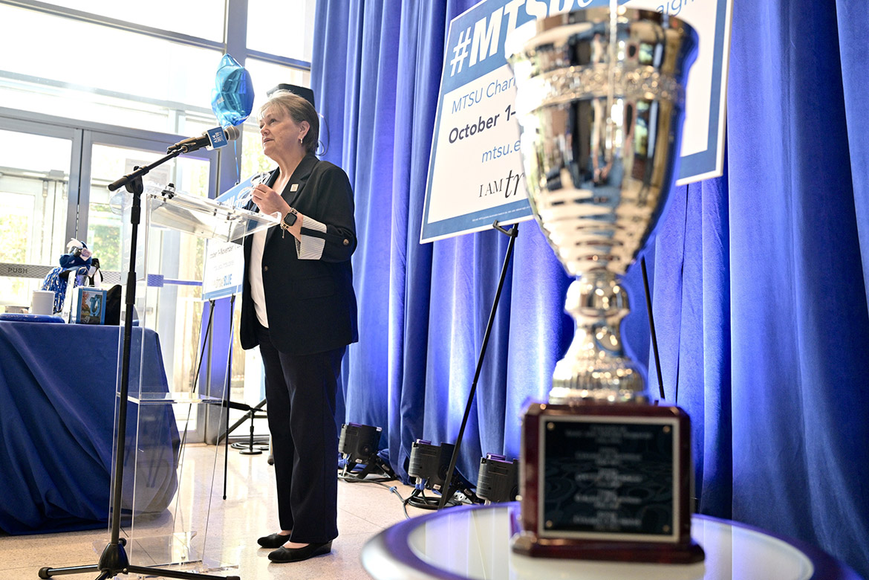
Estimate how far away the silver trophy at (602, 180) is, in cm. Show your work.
Opposite edges: (602, 7), (602, 402)
Actual size ≈ 30.0 cm
Size in the image = 402 − 7 = 395 px
Focal length ≈ 720 px
Depth = focal length × actual size / size in the image = 720 × 30.0 / 395 = 54.7 cm
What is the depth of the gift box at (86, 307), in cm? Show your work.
Opposite edges: (88, 286), (88, 324)
Actual size ≈ 12.6 cm
Size in the image = 324 − 286 = 38 px
Depth = focal length × actual size / size in the image = 720 × 12.6 / 38 = 238.7 cm
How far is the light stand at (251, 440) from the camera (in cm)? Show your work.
Opposite edges: (245, 405), (245, 454)
Actual size ≈ 28.3 cm
Size in the image = 454 − 405 = 49 px
Depth = focal length × actual size / size in the image = 720 × 28.3 / 49 = 415.8 cm
